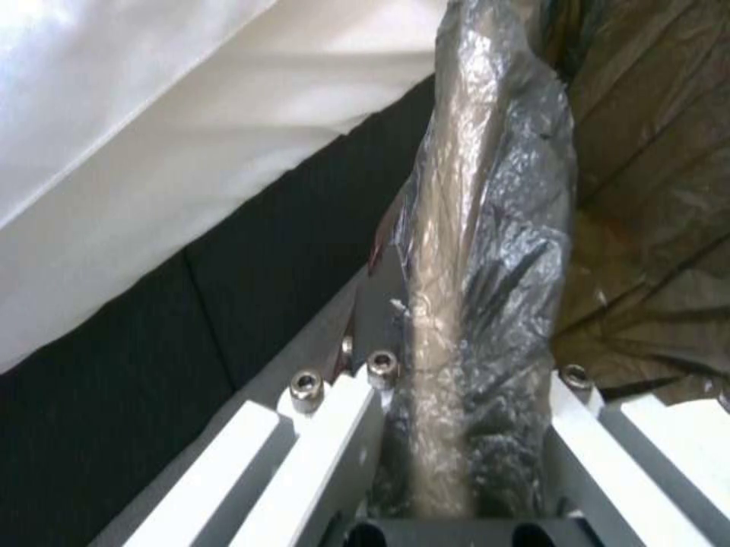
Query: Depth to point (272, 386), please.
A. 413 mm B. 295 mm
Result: B
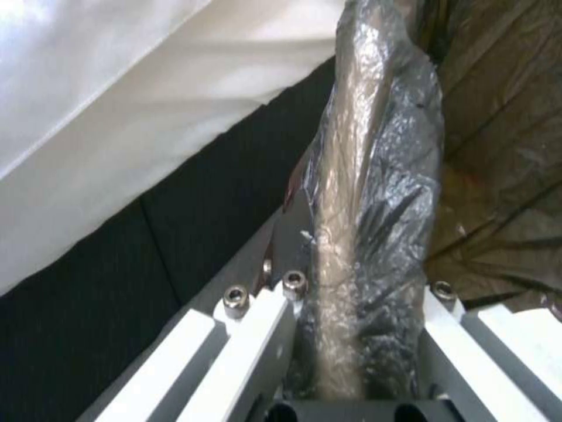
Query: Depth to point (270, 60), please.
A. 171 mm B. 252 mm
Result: B
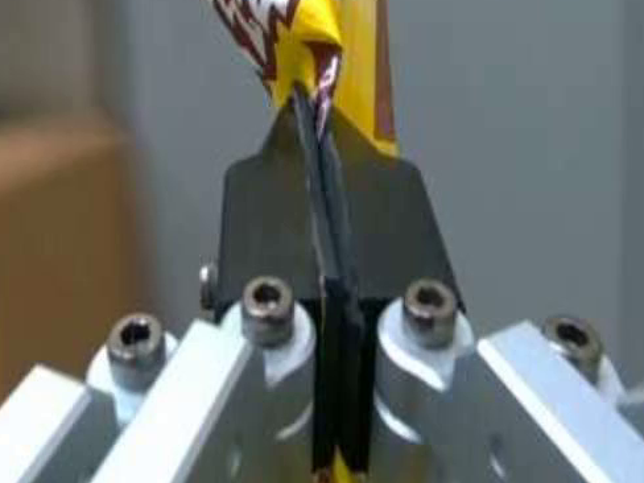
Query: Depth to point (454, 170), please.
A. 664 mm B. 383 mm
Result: A
